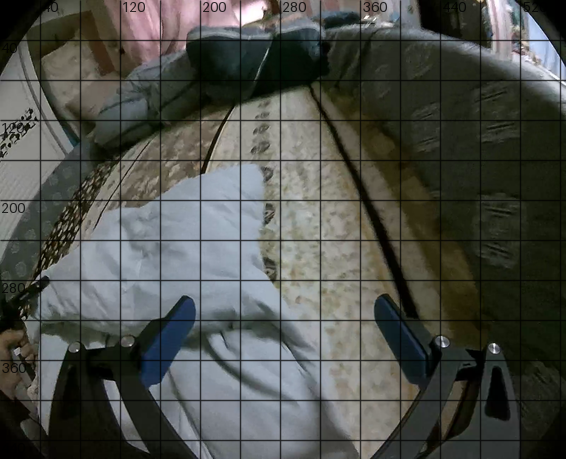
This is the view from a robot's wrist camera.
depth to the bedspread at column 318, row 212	27cm
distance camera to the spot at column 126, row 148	87cm
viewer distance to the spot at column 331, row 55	54cm
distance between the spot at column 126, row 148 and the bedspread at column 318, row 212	116cm
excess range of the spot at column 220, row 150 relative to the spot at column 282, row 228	21cm
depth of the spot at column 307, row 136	41cm
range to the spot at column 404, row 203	24cm
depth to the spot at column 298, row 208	29cm
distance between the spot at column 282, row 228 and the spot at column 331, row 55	67cm
